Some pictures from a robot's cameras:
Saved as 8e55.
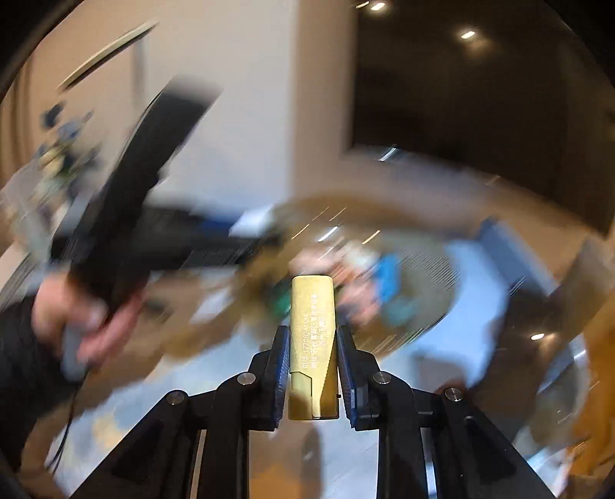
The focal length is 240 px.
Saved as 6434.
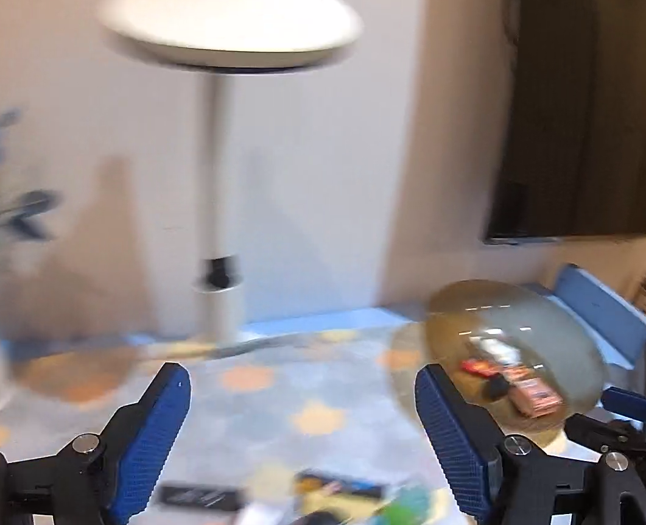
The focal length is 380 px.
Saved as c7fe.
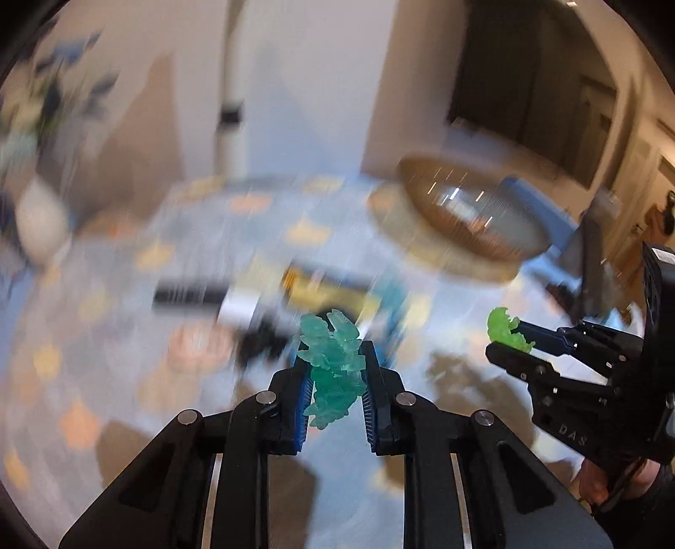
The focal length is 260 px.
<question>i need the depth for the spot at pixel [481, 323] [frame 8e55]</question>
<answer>It's about 11.2 inches away.</answer>
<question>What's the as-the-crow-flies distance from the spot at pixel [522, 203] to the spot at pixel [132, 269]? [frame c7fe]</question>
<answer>Close to 23.6 inches.</answer>
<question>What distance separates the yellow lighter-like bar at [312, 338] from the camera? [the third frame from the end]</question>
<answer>Roughly 4.5 inches.</answer>
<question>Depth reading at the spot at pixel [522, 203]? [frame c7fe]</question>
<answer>Around 14.3 inches.</answer>
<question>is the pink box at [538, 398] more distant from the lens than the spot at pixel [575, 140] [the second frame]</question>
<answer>Nope.</answer>
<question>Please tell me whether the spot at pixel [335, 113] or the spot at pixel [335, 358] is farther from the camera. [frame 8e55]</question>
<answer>The spot at pixel [335, 113], it's more distant.</answer>
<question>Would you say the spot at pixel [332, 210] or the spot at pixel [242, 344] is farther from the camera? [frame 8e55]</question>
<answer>The spot at pixel [332, 210], it's more distant.</answer>
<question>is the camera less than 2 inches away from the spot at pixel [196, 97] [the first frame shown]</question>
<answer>Nope.</answer>
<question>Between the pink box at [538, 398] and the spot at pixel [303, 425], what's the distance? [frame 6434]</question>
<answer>Best guess: 11.2 inches.</answer>
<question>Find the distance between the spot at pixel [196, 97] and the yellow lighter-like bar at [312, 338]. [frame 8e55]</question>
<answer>The distance is about 5.7 inches.</answer>
